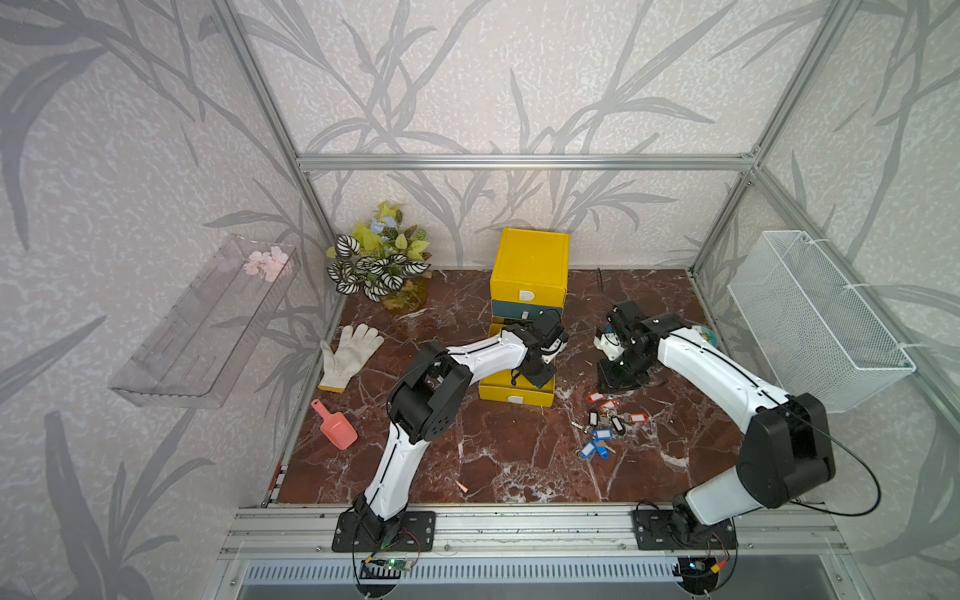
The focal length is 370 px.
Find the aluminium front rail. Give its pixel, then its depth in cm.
(763, 531), 76.4 cm
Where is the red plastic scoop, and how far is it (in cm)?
(335, 426), 88.9 cm
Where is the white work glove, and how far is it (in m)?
(357, 345), 1.038 m
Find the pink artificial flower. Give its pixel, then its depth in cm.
(270, 263), 78.3 cm
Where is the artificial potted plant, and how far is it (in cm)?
(385, 260), 88.0 cm
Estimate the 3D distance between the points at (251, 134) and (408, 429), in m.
0.751
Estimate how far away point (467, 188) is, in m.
1.047
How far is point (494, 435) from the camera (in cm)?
88.1
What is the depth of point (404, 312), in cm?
110.9
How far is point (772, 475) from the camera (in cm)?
43.8
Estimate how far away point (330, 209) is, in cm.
108.7
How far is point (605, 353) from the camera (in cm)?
79.2
